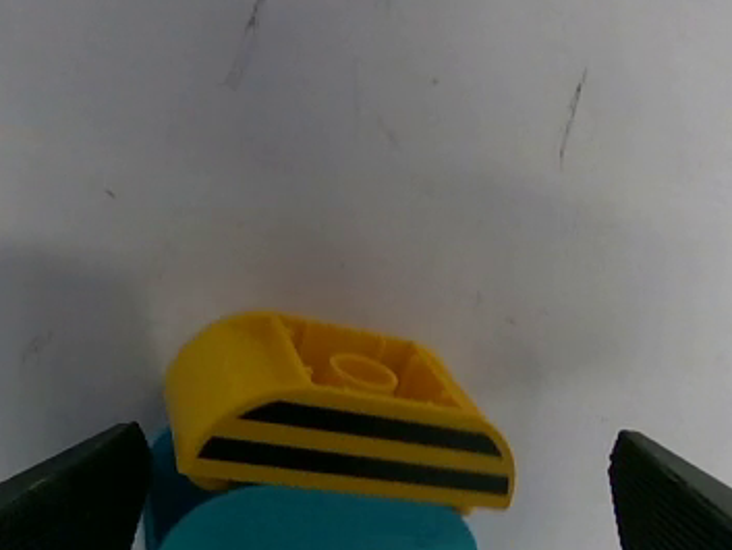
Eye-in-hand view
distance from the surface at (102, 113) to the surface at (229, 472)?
Straight line: 0.062 metres.
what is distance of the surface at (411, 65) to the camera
About 0.149 metres.
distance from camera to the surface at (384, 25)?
Maybe 0.145 metres.
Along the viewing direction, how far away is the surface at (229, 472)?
That's 0.126 metres.
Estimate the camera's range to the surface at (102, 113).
Somewhere near 0.137 metres.
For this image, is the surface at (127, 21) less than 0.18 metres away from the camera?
yes
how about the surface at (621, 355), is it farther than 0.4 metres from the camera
no
